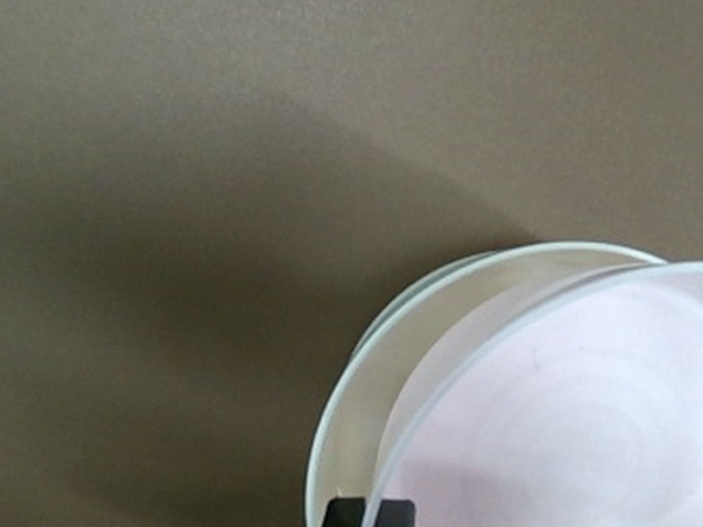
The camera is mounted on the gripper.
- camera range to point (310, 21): 0.208 meters
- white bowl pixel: (388, 357)
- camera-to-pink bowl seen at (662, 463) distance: 0.185 meters
